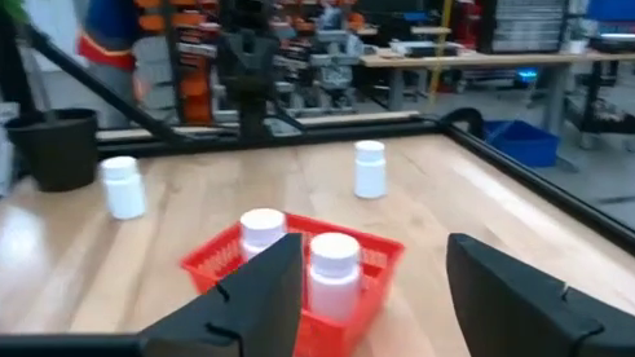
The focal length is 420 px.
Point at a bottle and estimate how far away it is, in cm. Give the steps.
Pixel: (119, 168)
Edge pixels: (118, 156), (129, 217)
Span in the image = sqrt((129 - 118)**2 + (217 - 156)**2) = 62 px
Actual span ~ 7.4 cm
Distance = focal length * actual span / span in the image = 420 * 7.4 / 62 = 50.1 cm
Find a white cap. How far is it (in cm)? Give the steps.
Pixel: (335, 247)
Edge pixels: (311, 254), (358, 254)
Span in the image = 358 - 311 = 47 px
Actual span ~ 3.5 cm
Distance = focal length * actual span / span in the image = 420 * 3.5 / 47 = 31.3 cm
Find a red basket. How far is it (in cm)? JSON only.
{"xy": [329, 338], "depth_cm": 27.7}
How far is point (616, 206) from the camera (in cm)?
226.8
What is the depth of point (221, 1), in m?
0.586
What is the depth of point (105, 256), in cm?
43.3
